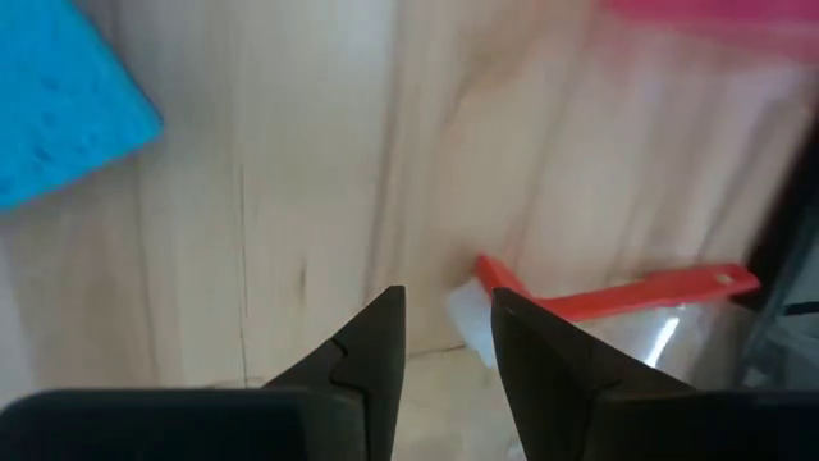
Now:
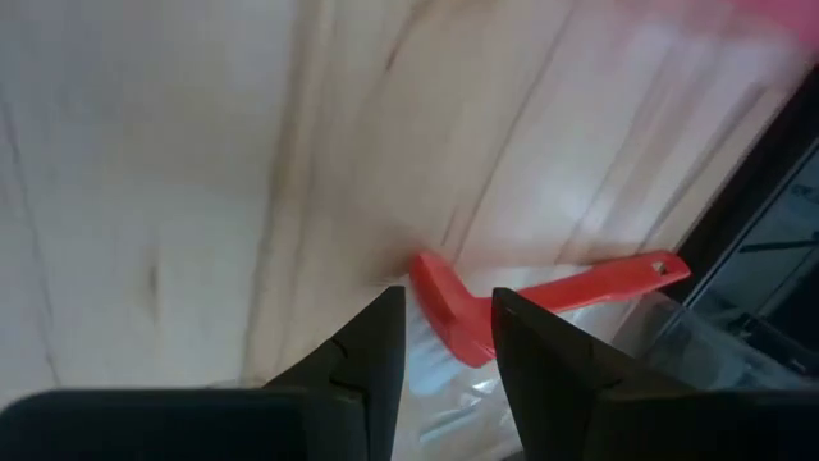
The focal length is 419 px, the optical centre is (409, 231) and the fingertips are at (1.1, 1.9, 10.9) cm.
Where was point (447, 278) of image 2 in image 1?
[508, 280]
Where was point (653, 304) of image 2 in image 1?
[728, 311]
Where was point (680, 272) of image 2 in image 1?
[746, 282]
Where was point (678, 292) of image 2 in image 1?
[752, 301]
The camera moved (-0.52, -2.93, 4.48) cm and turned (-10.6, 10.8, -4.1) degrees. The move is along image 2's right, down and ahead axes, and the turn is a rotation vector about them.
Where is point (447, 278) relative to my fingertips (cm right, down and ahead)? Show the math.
Match in image 1: (508, 280)
Lens distortion: small
With the camera's turn undone = (508, 280) rotated by (10.6, -10.8, 4.1) degrees = (426, 206)
Parallax in y = 206 − 278 = -72 px
Pixels from centre = 206 − 231 = -25 px
Depth = (focal length × move down − pixels from centre × move ahead) ÷ parallax = (419 × (-2.93) − (-25) × 4.48) ÷ (-72) = (-1227.67 − (-112)) ÷ (-72) = -1115.67 ÷ (-72) = 15.5 cm
Right of the camera = (x − centre x) × depth ÷ focal length = (447 − 409) × 15.5 ÷ 419 = 1.4 cm
Down from the camera = (y − centre y) × depth ÷ focal length = (278 − 231) × 15.5 ÷ 419 = 1.7 cm
Offset = (right, down, depth) − fingertips = (1.4, 1.7, 15.5) − (1.1, 1.9, 10.9) = (0.3, -0.2, 4.6) cm
Would closing now pinch that exact spot? no
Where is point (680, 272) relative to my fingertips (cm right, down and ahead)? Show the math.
Match in image 1: (746, 282)
Lens distortion: small
With the camera's turn undone = (746, 282) rotated by (10.6, -10.8, 4.1) degrees = (628, 221)
Parallax in x = 628 − 680 = -52 px
Pixels from centre = 628 − 409 = 219 px
Depth = (focal length × move right − pixels from centre × move ahead) ÷ parallax = (419 × (-0.52) − 219 × 4.48) ÷ (-52) = (-217.88 − 981.12) ÷ (-52) = -1199 ÷ (-52) = 23.1 cm
Right of the camera ≈ 15.1 cm
Down from the camera ≈ 2.3 cm
Offset = (right, down, depth) − fingertips = (15.1, 2.3, 23.1) − (1.1, 1.9, 10.9) = (14.0, 0.4, 12.2) cm
Would closing now pinch that exact spot? no
